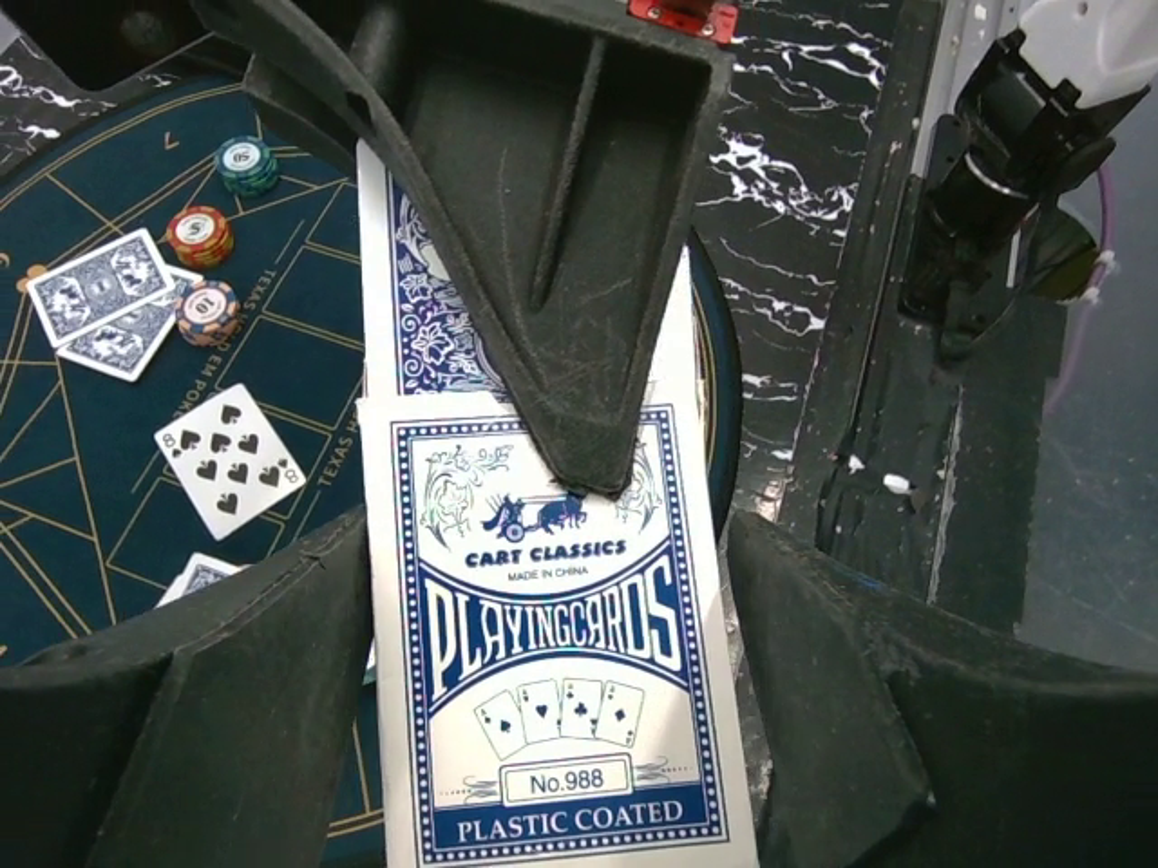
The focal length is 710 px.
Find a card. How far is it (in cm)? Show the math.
Location: (236, 469)
Edge pixels: (185, 488), (272, 430)
Span in the image = √((272 − 185)² + (488 − 430)²) = 105 px
Physical span ≈ 6.3 cm
Depth = focal length × physical span ÷ span in the image = 710 × 6.3 ÷ 105 = 42.6 cm
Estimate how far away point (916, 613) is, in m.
0.091
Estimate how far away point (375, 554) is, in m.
0.130
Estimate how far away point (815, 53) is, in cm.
60.5
